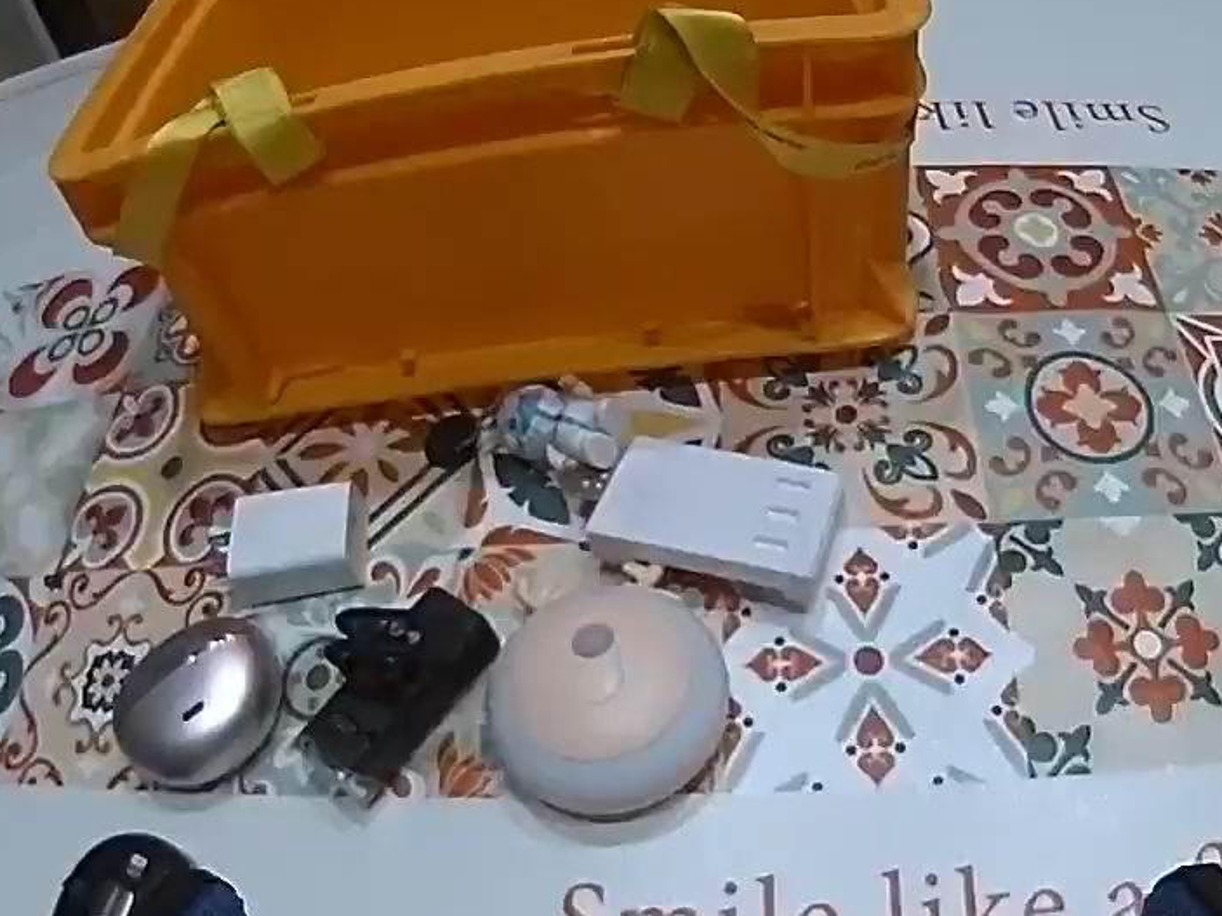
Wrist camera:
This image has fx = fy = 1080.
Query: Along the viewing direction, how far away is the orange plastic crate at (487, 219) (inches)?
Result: Estimated at 13.5 inches.
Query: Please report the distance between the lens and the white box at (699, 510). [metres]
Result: It's roughly 0.348 metres from the lens.
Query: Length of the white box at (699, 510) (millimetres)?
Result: Probably 76 millimetres.
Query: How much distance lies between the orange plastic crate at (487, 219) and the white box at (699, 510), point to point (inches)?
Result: I get 4.8 inches.
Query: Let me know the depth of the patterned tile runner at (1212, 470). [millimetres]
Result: Its depth is about 360 millimetres.
